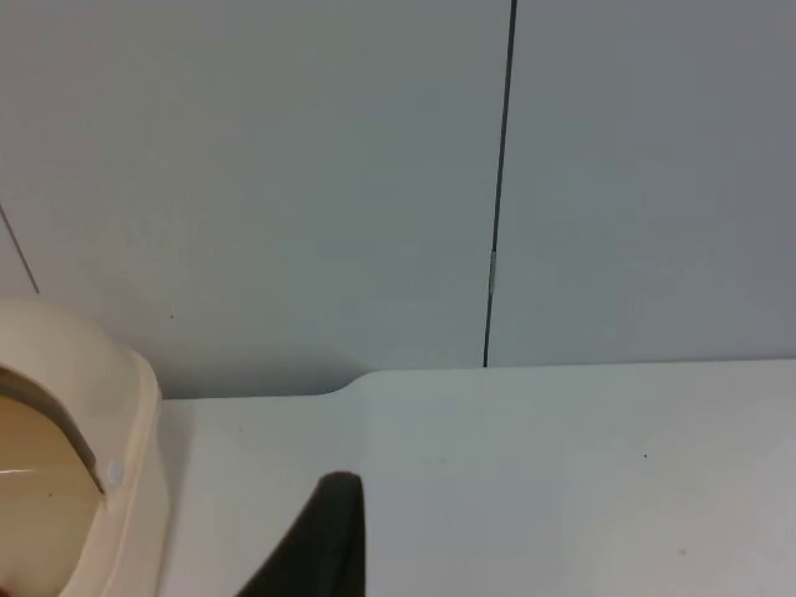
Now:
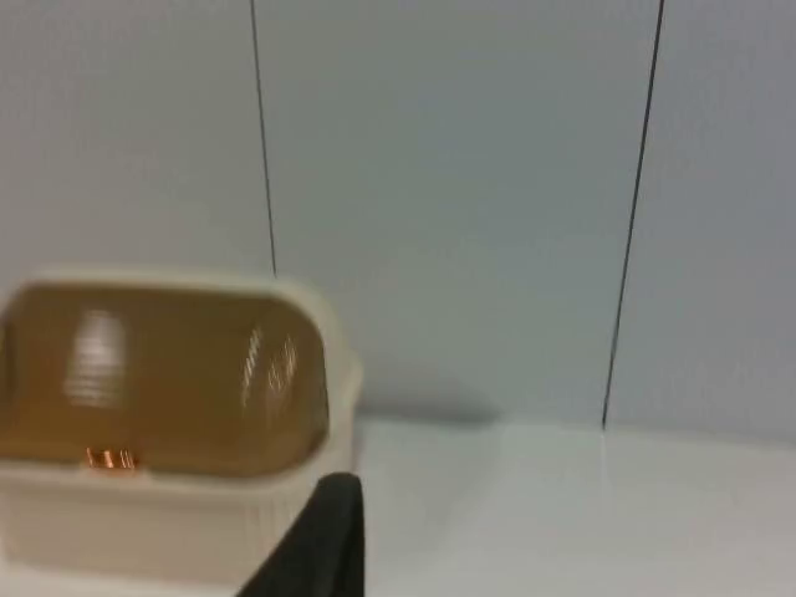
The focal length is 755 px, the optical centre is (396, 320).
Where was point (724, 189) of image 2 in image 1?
[617, 107]
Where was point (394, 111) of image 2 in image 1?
[138, 32]
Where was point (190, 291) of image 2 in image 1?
out of view
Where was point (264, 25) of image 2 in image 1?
out of view
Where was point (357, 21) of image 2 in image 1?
out of view
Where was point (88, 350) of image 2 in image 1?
out of view
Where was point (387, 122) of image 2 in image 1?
[131, 49]
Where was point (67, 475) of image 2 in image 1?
out of view
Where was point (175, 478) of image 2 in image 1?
out of view
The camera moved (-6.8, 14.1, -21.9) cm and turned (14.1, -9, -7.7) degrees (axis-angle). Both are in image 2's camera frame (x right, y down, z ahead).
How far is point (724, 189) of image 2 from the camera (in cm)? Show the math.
Same point in image 1: (617, 107)
Lens distortion: small
With the camera's turn undone = (617, 107) rotated by (-14.1, 9, 7.7) degrees = (758, 331)
Disparity in y = 331 - 189 = 142 px
Pixels from centre = 331 - 320 = 11 px
Depth = (focal length · move down - pixels from centre · move ahead) / disparity = (755 · 14.1 - 11 · (-21.9)) / 142 = (10645.5 - (-240.9)) / 142 = 10886.4 / 142 = 76.7 cm
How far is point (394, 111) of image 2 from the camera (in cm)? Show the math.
Same point in image 1: (138, 32)
Lens distortion: small
With the camera's turn undone = (138, 32) rotated by (-14.1, 9, 7.7) degrees = (301, 216)
Disparity in y = 216 - 111 = 105 px
Pixels from centre = 216 - 320 = -104 px
Depth = (focal length · move down - pixels from centre · move ahead) / disparity = (755 · 14.1 - (-104) · (-21.9)) / 105 = (10645.5 - 2277.6) / 105 = 8367.9 / 105 = 79.7 cm
